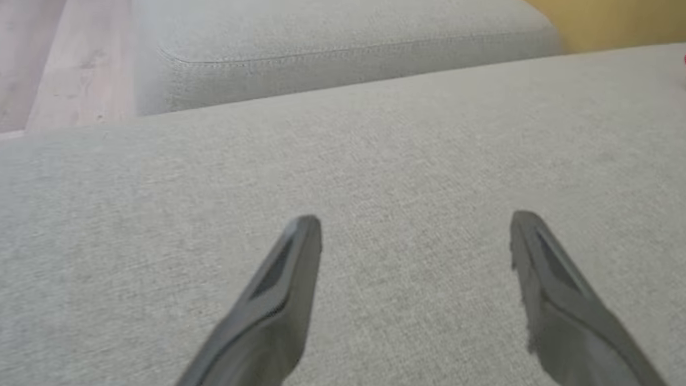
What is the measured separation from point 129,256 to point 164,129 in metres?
0.13

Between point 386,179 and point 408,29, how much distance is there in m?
0.39

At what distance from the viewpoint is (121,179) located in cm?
26.8

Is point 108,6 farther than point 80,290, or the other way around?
point 108,6

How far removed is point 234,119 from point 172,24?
32.4 cm

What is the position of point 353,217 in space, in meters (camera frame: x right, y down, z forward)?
(0.005, 0.011, 0.229)

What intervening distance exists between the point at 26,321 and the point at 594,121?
31.7cm

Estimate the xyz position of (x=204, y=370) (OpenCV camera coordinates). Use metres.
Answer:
(-0.019, 0.024, 0.071)

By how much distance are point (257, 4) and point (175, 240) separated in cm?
45.0

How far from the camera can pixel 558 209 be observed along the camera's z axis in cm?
22.8

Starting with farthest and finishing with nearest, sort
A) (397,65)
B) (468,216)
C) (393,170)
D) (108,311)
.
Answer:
1. (397,65)
2. (393,170)
3. (468,216)
4. (108,311)

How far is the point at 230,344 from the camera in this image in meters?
0.07

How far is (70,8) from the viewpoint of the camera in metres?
1.79

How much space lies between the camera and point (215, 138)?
30.5 cm

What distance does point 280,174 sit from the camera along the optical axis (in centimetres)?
26.3

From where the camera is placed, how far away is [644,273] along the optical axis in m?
0.19

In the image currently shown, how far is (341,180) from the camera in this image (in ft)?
0.83

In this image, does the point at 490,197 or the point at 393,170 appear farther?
the point at 393,170

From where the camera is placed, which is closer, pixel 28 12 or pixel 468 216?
pixel 468 216

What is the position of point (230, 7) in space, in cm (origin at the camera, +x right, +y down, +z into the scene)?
(-13.1, -22.0, 59.5)

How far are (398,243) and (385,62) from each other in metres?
0.40

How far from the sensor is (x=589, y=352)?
67mm

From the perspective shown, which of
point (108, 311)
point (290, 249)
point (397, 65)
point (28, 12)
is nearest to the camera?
point (290, 249)
